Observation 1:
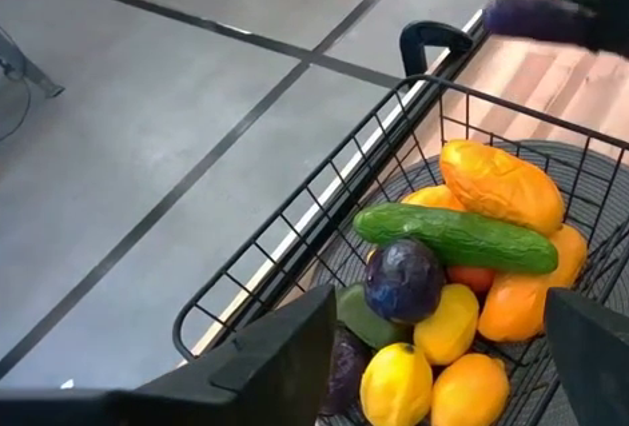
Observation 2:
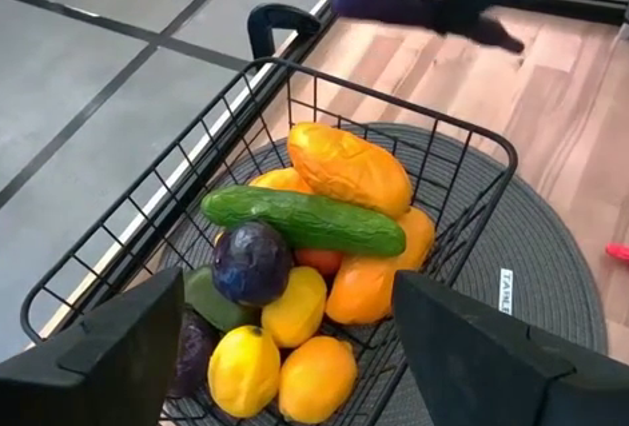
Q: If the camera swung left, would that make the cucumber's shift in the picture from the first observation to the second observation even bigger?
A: no
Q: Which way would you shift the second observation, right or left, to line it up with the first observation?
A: right
